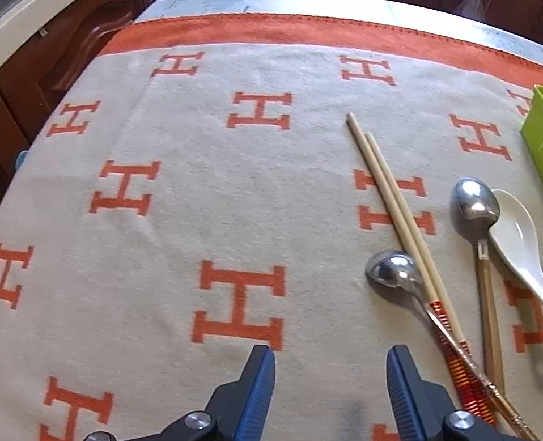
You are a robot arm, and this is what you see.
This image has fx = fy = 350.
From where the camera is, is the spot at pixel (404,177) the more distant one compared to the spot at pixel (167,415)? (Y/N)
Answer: Y
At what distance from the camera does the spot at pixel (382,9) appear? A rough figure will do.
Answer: 0.38 metres
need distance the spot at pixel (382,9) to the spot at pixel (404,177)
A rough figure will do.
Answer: 0.30 metres
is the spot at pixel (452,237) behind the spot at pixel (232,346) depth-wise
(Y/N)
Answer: Y
